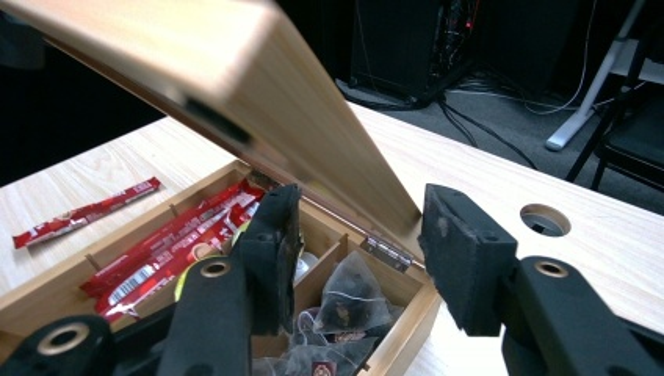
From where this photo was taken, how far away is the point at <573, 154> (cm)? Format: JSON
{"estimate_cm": 151}
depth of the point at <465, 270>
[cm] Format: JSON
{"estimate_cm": 7}
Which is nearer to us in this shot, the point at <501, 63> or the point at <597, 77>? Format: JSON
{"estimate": "point at <597, 77>"}
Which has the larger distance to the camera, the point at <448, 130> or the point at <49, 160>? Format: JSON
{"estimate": "point at <448, 130>"}
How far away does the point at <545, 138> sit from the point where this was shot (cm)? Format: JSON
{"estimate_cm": 161}
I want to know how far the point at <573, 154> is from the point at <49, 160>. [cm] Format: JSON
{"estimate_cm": 194}
